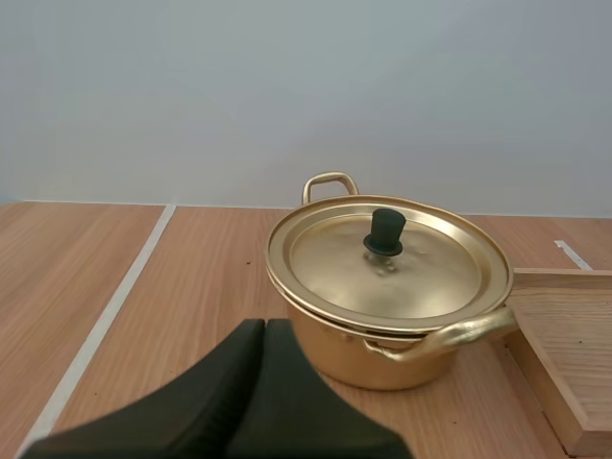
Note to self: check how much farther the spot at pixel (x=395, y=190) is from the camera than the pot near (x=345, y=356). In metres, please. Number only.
0.239
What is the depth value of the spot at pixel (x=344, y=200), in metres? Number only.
0.357
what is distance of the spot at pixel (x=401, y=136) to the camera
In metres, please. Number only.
0.457
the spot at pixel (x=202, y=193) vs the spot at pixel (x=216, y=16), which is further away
spot at pixel (x=202, y=193)
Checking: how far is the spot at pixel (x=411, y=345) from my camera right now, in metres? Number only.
0.223
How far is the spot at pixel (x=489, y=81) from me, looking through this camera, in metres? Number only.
0.426
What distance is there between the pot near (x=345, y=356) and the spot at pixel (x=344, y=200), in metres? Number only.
0.148
